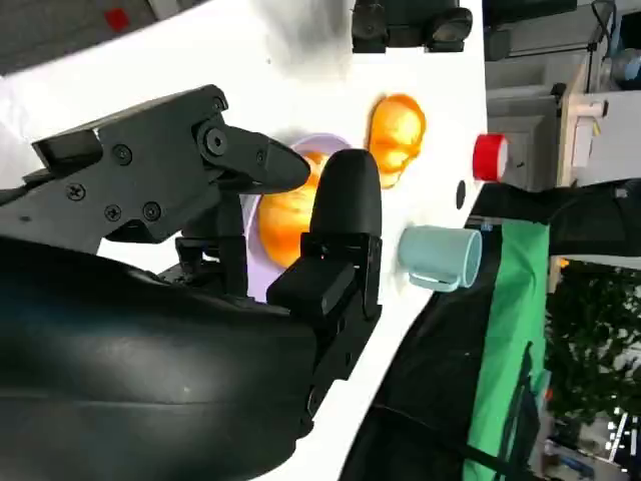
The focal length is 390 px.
Find the depth of the loose bread at 396,135. In centimetres, please.
42.5
Where in the image can you see the red cylinder?
490,156
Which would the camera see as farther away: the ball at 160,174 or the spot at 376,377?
Not in the image.
What's the spatial distance between the spot at 432,239 and the spot at 62,106? In centimetres, please.
43.8
Camera-to-spot at 386,283 range? In centimetres, please.
53.9
At which pixel can you see the plated bread, and how far away, in centimetres?
285,214, 29.3 cm
